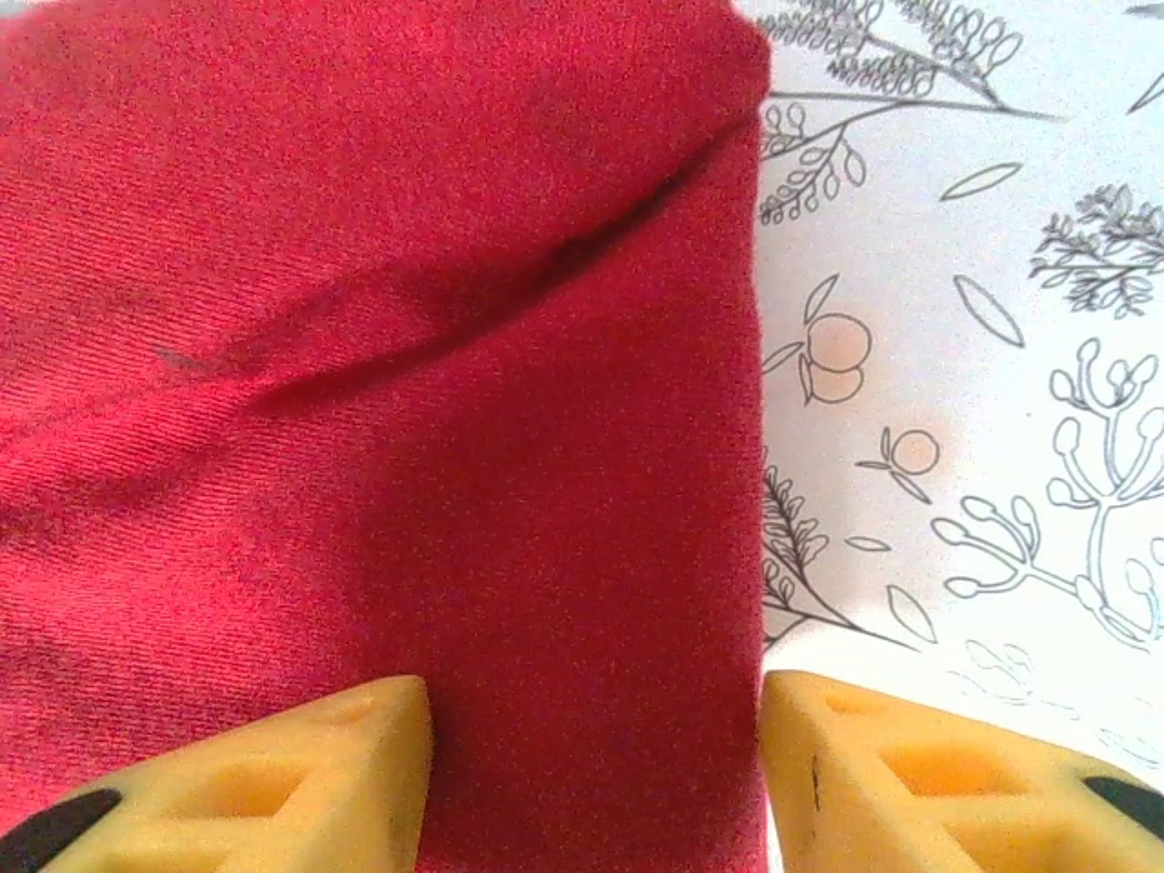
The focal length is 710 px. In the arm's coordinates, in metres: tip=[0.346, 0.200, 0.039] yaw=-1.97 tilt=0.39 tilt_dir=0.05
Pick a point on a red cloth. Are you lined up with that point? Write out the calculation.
Red cloth: at (382, 335)
Where the gripper would land: (601, 691)
Gap right in the image ≈ -0.032 m
Gap up in the image ≈ 0.050 m
Image right, in the arm's axes = (cos(yaw), sin(yaw)) = (cos(-1.97), sin(-1.97)) = (-0.389, -0.921)
Image up, in the arm's axes = (-sin(yaw), cos(yaw)) = (0.921, -0.389)
Move = gap right × image right + gap up × image up = -0.032 × (-0.389, -0.921) + 0.050 × (0.921, -0.389) = (0.058, 0.010) m
Target = tip + move = (0.346, 0.200) + (0.058, 0.010) = (0.404, 0.210) m
Distance to move = √(0.058² + 0.010²) = 0.059 m
Lined up (within 0.02 m)? 0.059 ≥ 0.02, so no
